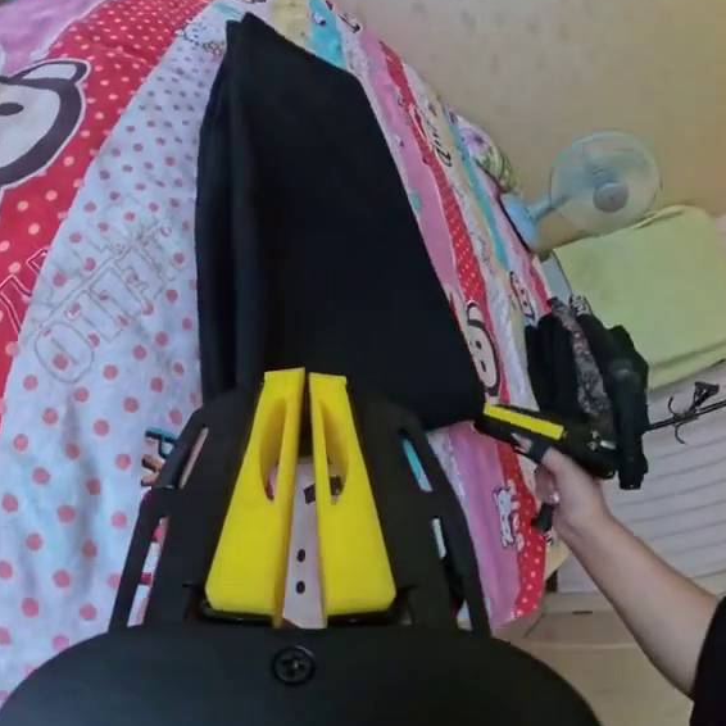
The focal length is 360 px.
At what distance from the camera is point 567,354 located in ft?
2.356

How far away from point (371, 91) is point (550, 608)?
115.00 inches

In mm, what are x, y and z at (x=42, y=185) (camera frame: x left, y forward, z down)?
(181, 143, -109)

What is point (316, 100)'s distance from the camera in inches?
13.30

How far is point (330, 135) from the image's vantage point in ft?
1.103

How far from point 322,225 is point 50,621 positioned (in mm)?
314

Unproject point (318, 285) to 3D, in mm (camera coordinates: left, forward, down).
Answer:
(32, 271, -59)

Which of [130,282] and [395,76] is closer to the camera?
[130,282]

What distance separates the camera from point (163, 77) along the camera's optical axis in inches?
9.17

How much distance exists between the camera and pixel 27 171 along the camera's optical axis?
0.137 m

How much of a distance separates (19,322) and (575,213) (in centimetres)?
158.0

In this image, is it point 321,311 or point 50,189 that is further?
point 321,311

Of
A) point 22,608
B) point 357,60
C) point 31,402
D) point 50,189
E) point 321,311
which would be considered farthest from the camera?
point 357,60

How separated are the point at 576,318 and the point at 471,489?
1.868ft

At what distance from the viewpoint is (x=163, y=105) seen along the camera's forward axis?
225mm

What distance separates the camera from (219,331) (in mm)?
195

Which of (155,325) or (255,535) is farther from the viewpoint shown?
(155,325)

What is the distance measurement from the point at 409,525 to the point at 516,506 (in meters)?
0.457

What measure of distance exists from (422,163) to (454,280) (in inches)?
11.80

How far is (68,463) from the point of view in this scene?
120 mm

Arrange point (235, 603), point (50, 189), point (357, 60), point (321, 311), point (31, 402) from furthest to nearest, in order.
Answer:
point (357, 60) → point (321, 311) → point (50, 189) → point (31, 402) → point (235, 603)

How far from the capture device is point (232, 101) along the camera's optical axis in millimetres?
251

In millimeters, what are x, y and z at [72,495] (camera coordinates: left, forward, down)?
(123, 116, 56)
